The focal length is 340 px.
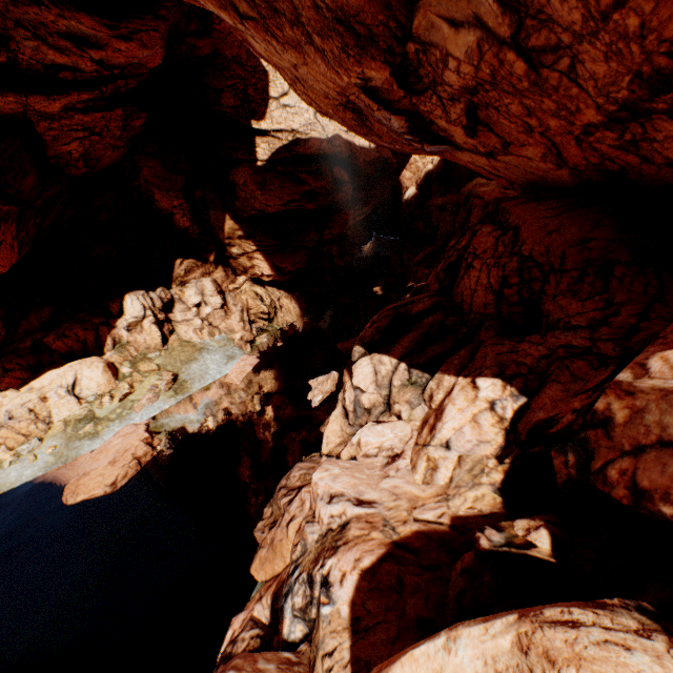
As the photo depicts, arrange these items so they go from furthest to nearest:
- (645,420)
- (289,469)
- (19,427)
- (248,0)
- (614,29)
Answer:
(19,427)
(289,469)
(248,0)
(614,29)
(645,420)

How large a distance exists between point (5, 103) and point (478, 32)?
818 inches

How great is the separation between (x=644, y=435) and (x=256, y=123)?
29.9 m

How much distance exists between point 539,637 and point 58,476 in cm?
2293

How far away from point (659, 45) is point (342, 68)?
26.0ft

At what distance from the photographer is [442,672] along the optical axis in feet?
8.09

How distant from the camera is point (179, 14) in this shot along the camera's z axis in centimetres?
1822

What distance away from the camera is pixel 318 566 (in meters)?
6.01

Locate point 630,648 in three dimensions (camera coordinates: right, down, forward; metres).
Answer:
(2.01, 2.13, 2.30)

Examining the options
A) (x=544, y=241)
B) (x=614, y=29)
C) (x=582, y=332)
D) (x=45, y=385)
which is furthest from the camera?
(x=45, y=385)

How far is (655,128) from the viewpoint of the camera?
6.15 meters

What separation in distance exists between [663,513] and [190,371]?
25.4 meters

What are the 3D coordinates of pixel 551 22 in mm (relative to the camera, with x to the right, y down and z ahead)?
(3460, -5050, 5414)

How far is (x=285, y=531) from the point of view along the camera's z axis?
10.7 m

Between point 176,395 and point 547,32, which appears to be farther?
point 176,395

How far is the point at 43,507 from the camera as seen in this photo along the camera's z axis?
52.3 ft

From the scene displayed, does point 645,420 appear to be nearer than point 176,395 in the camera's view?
Yes

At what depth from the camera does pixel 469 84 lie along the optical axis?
789 centimetres

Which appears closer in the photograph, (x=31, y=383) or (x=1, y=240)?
(x=1, y=240)

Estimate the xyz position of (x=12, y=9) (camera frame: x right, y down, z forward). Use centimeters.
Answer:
(-1286, -1294, 1334)

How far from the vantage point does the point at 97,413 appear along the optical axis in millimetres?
21281

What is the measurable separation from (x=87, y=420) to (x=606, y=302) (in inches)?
1023

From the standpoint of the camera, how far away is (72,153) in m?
21.3
